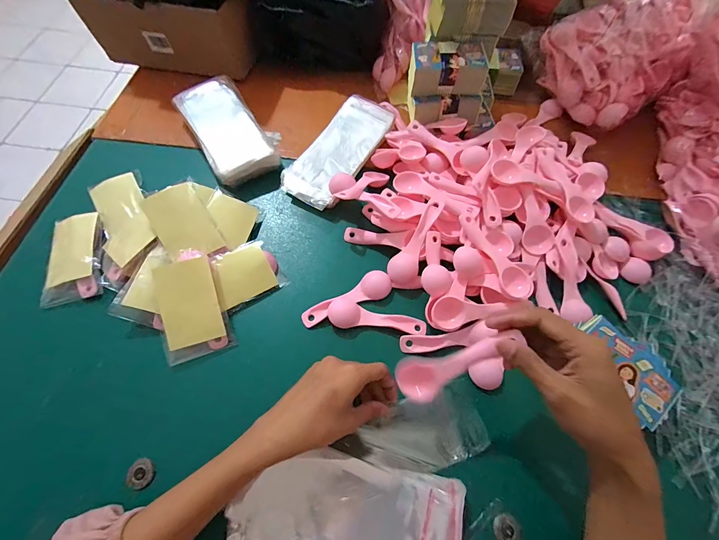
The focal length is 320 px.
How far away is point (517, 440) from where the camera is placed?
319 mm

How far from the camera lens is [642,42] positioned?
478 mm

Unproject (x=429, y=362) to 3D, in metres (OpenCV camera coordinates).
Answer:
(0.063, 0.083, 0.288)

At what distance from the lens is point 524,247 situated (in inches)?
15.69

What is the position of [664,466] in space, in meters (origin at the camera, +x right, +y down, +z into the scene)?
(0.299, 0.192, 0.315)

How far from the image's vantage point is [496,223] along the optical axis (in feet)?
1.274

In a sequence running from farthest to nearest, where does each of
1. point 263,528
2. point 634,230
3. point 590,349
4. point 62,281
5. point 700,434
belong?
point 634,230 → point 62,281 → point 700,434 → point 263,528 → point 590,349

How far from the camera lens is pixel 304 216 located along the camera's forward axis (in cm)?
44.5

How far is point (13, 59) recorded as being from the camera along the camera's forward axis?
1697 millimetres

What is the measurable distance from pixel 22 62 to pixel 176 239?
233.3 centimetres

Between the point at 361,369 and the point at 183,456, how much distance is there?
20.5 cm

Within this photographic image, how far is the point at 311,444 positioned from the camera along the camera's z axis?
25.0cm

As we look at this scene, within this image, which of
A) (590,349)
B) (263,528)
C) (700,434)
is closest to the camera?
(590,349)

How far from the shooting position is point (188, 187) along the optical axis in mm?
386

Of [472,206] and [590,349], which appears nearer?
[590,349]

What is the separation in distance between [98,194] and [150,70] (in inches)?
11.72

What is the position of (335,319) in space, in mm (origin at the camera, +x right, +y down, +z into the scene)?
(-28, 57, 365)

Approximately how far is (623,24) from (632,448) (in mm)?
577

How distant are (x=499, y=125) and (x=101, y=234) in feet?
1.793

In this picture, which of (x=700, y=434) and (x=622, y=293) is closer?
(x=700, y=434)

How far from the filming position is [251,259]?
15.07 inches

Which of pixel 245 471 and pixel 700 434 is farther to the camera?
pixel 700 434

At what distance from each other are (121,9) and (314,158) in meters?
0.397
